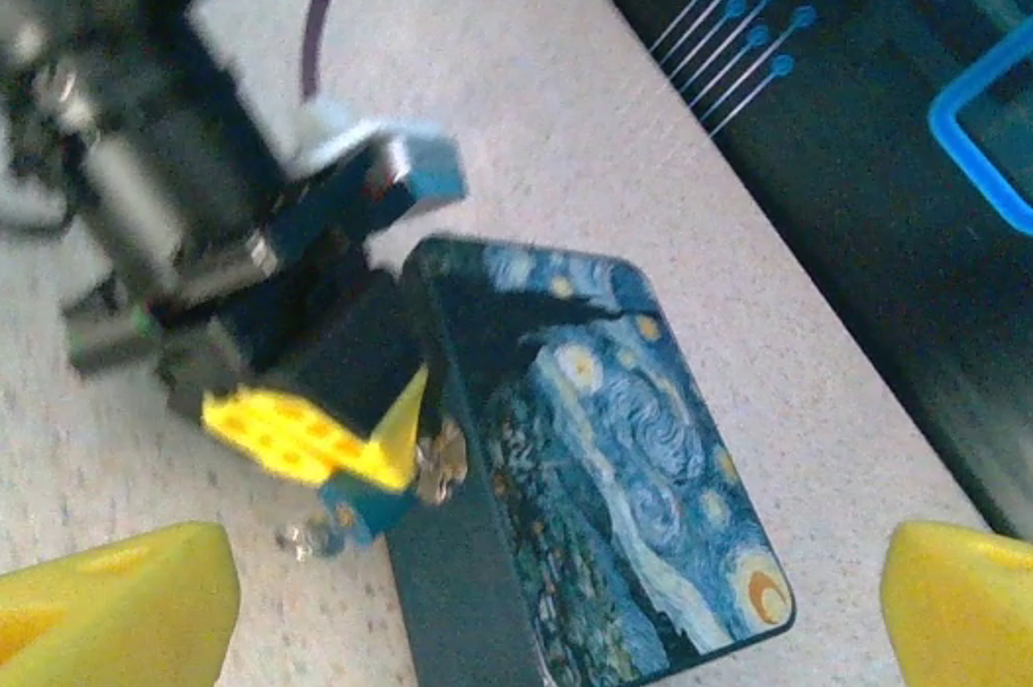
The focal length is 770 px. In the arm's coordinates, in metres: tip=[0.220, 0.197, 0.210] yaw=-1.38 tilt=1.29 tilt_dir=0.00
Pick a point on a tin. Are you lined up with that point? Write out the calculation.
Tin: at (643, 462)
Going straight down, the gripper lands: below the picture
Offset right in the picture ≈ 0.125 m
Offset up in the picture ≈ 0.116 m
Picture right, in the arm's axes = (cos(yaw), sin(yaw)) = (cos(-1.38), sin(-1.38)) = (0.190, -0.982)
Picture up, in the arm's axes = (-sin(yaw), cos(yaw)) = (0.982, 0.190)
Move = offset right × picture right + offset up × picture up = 0.125 × (0.190, -0.982) + 0.116 × (0.982, 0.190) = (0.138, -0.101) m
New position = tip + move = (0.220, 0.197) + (0.138, -0.101) = (0.358, 0.096) m
Length of the move = √(0.138² + (-0.101)²) = 0.171 m
Lined up (within 0.02 m)? 0.171 ≥ 0.02, so no
